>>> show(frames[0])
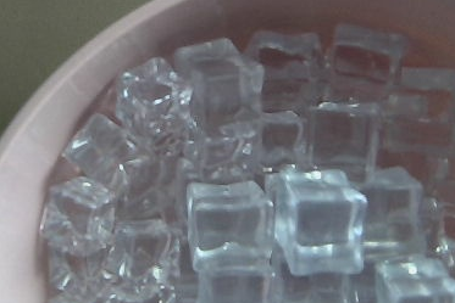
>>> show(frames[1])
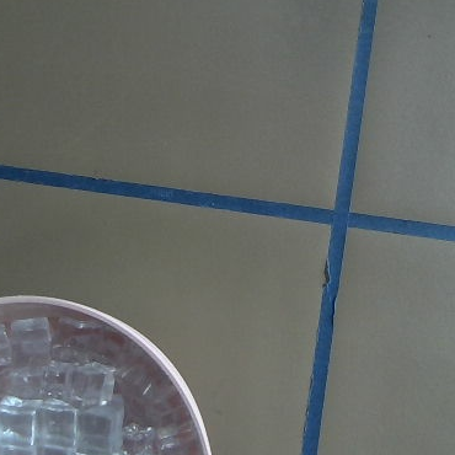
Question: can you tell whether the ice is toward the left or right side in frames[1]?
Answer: Left

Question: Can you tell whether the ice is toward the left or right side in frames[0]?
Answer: Right

